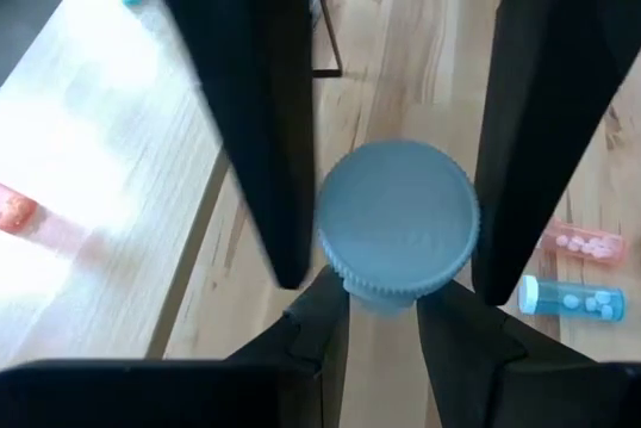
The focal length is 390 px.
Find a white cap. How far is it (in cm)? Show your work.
Location: (530, 286)
Opposite edges: (528, 275), (528, 314)
Size in pixels = 314 - 275 = 39 px
Real size: about 2.7 cm
Distance = focal length * real size / size in pixels = 390 * 2.7 / 39 = 27.0 cm
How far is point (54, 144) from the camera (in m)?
0.233
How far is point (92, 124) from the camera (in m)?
0.234
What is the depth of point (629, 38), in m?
0.048
